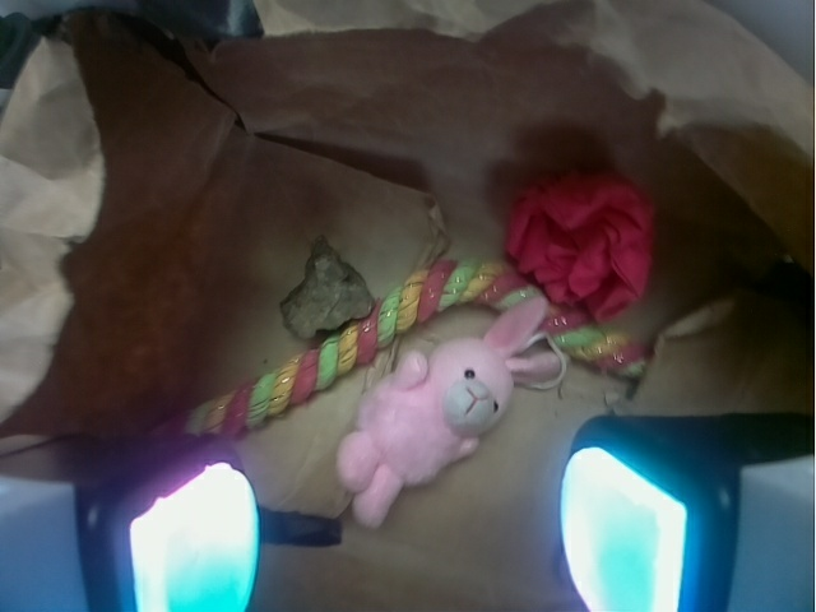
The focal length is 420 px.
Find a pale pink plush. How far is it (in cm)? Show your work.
Pixel: (423, 420)
Edge pixels: (341, 479), (540, 324)
Size in the image = sqrt((540 - 341)^2 + (479 - 324)^2) = 252 px
Physical size ≈ 9.6 cm
Distance from the camera = focal length * physical size / size in the image = 420 * 9.6 / 252 = 16.0 cm
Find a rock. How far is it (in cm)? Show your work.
Pixel: (333, 296)
Edge pixels: (290, 329), (351, 268)
Size in the image = sqrt((351 - 290)^2 + (329 - 268)^2) = 86 px
Physical size ≈ 3.4 cm
Distance from the camera = focal length * physical size / size in the image = 420 * 3.4 / 86 = 16.6 cm
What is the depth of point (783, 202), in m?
0.112
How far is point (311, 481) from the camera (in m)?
0.177
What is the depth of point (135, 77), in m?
0.112
